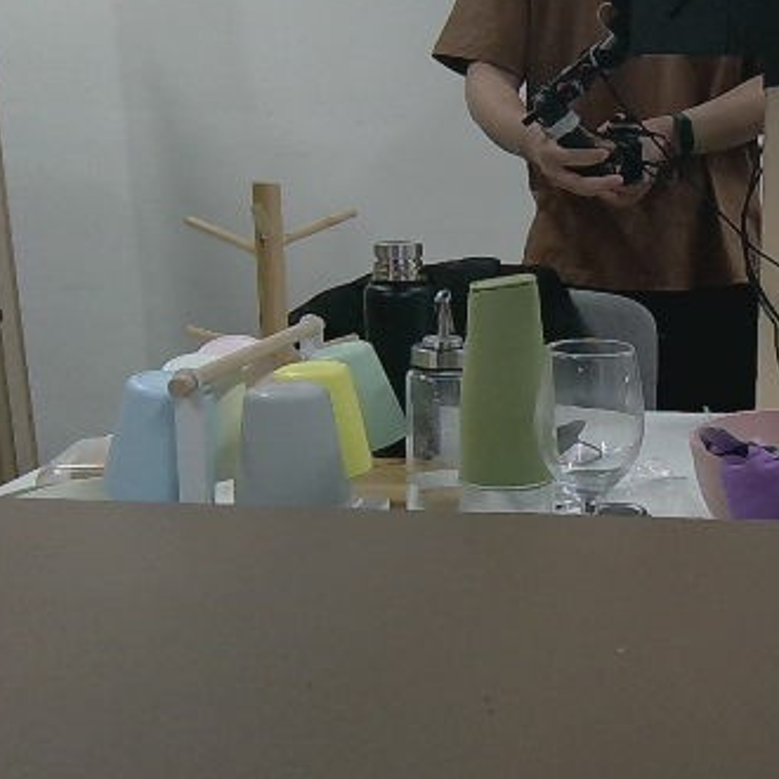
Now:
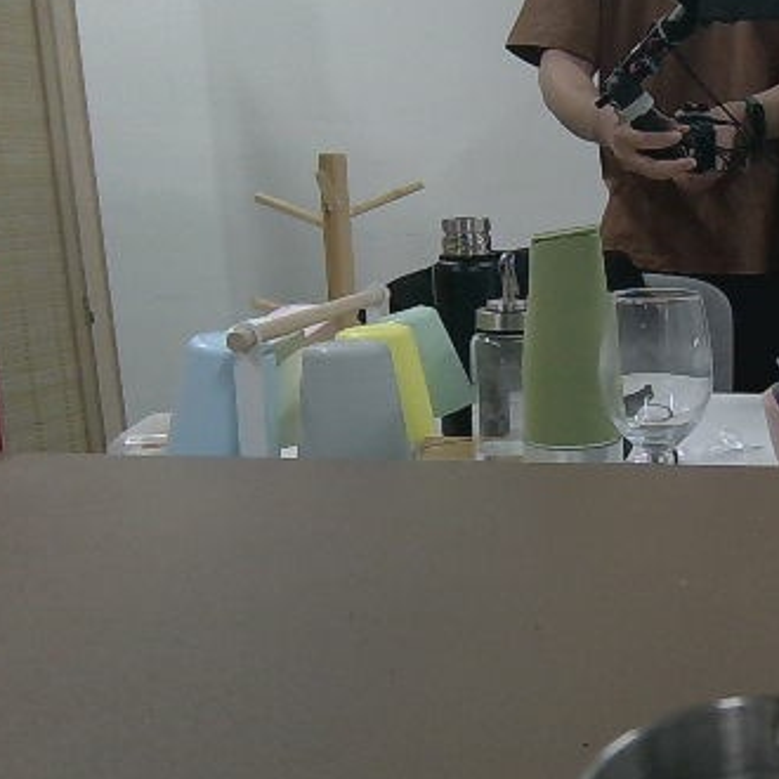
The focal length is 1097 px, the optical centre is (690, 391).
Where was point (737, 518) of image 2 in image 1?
[668, 578]
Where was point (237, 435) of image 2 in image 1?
[176, 478]
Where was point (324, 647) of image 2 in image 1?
[284, 723]
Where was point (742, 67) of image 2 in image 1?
[670, 85]
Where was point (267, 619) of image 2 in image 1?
[226, 692]
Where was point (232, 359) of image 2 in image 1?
[172, 403]
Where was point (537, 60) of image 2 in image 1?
[462, 70]
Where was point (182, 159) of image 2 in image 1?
[94, 148]
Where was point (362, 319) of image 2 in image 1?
[297, 353]
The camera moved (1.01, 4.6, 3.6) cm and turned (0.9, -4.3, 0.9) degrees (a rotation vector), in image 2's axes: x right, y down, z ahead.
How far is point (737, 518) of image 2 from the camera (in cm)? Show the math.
Match in image 1: (668, 578)
Lens distortion: small
Corrected for the turn = (668, 578) rotated by (-0.9, 4.3, -0.9) degrees = (754, 596)
Shift in y = 596 - 518 = 78 px
Pixels from centre = 596 - 391 = 205 px
Depth = (focal length * move down - pixels from centre * move ahead) / shift = (1097 * 4.6 - 205 * 3.6) / 78 = (5046.2 - 738) / 78 = 4308.2 / 78 = 55.2 cm
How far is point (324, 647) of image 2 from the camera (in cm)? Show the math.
Match in image 1: (284, 723)
Lens distortion: small
Corrected for the turn = (284, 723) rotated by (-0.9, 4.3, -0.9) degrees = (379, 739)
Shift in y = 739 - 647 = 92 px
Pixels from centre = 739 - 391 = 348 px
Depth = (focal length * move down - pixels from centre * move ahead) / shift = (1097 * 4.6 - 348 * 3.6) / 92 = (5046.2 - 1252.8) / 92 = 3793.4 / 92 = 41.2 cm
